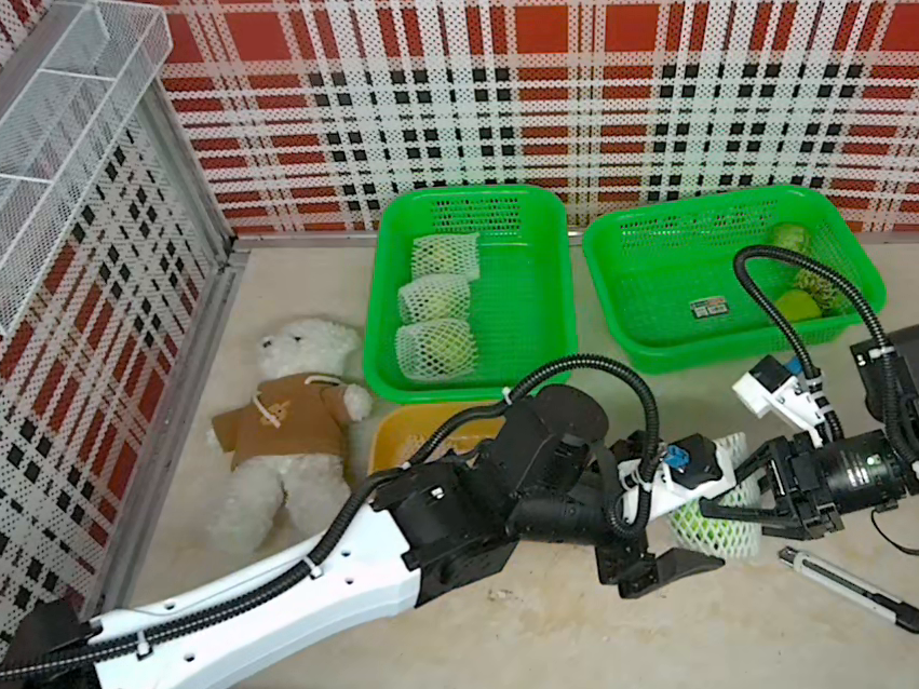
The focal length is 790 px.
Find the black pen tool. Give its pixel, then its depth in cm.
(902, 612), 86.0 cm
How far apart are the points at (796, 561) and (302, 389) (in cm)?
61.4
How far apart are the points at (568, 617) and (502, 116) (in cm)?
67.2
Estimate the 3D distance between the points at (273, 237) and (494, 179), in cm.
37.1
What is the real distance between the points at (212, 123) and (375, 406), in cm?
49.0
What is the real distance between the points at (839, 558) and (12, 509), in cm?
88.9
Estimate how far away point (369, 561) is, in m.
0.495
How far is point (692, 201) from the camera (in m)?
1.264
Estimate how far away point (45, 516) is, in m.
0.862
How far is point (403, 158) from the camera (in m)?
1.182
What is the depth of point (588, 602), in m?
0.883
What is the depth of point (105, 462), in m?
0.967
